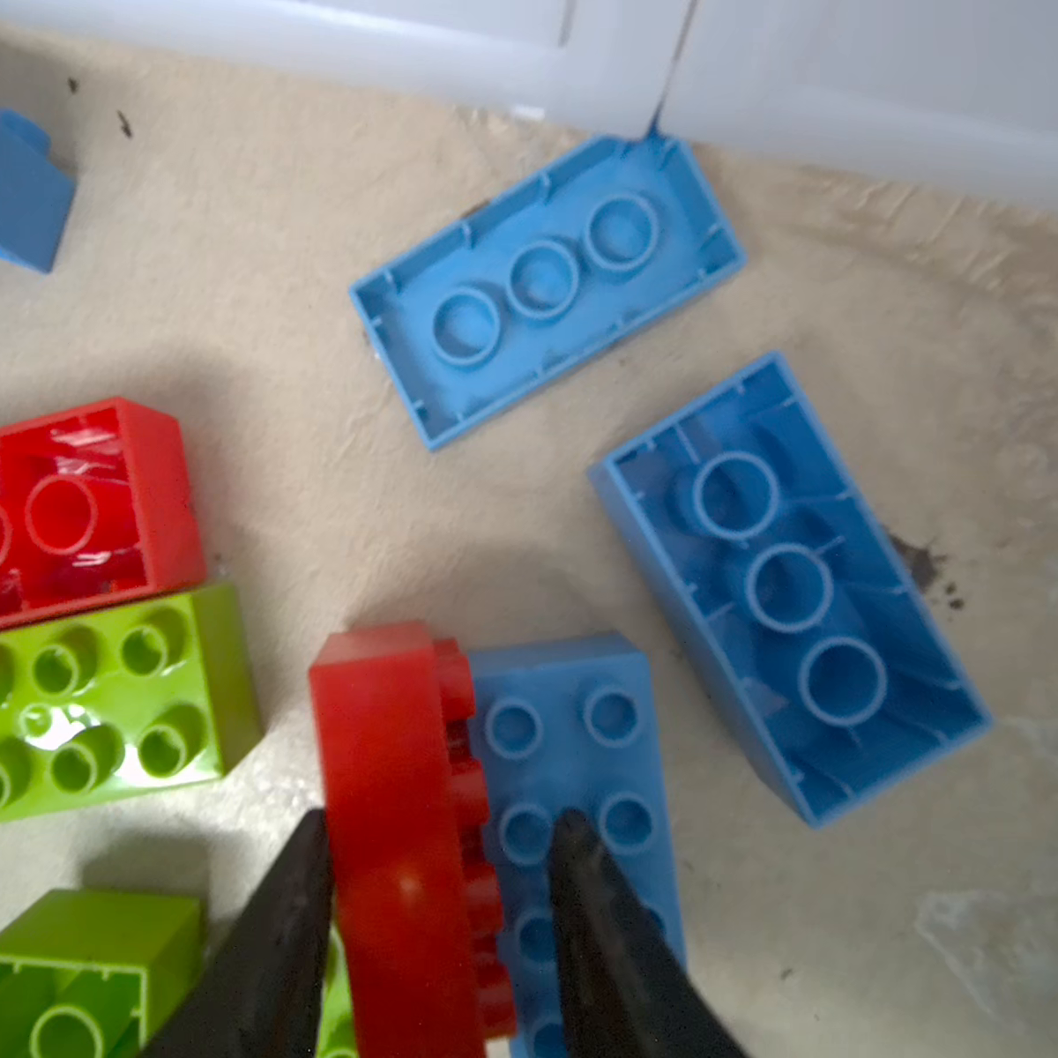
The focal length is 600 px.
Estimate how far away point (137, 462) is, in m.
0.10
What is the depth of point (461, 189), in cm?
11.9
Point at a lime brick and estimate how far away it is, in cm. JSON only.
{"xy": [97, 707], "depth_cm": 10.6}
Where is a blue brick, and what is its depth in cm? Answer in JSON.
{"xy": [603, 240], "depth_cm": 11.0}
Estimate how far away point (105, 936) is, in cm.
11.0
